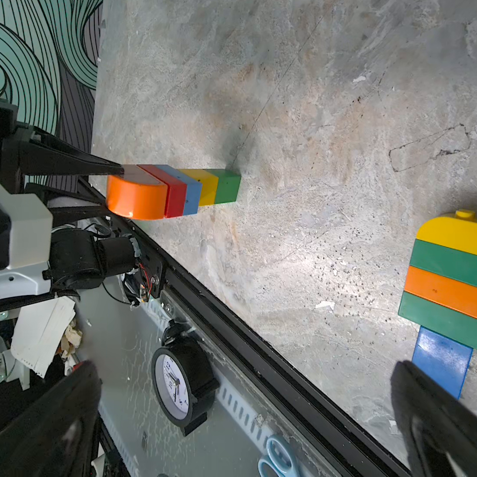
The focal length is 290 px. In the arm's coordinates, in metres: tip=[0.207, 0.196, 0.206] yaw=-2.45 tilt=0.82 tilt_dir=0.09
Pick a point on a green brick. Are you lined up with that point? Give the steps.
Green brick: pixel (468, 330)
Spot straight below the gripper: (404, 271)
Offset right in the image ~ 0.047 m
Offset up in the image ~ -0.025 m
Image right, in the arm's axes = (cos(yaw), sin(yaw)) = (cos(-2.45), sin(-2.45)) = (-0.770, -0.638)
Image up, in the arm's axes = (-sin(yaw), cos(yaw)) = (0.638, -0.770)
Move = offset right * image right + offset up * image up = 0.047 * (-0.770, -0.638) + (-0.025) * (0.638, -0.770) = (-0.052, -0.011) m
Target = tip + move = (0.207, 0.196) + (-0.052, -0.011) = (0.155, 0.185) m
Length of the move = sqrt((-0.052)**2 + (-0.011)**2) = 0.053 m
Lined up (within 0.02 m)? 0.053 >= 0.02, so no
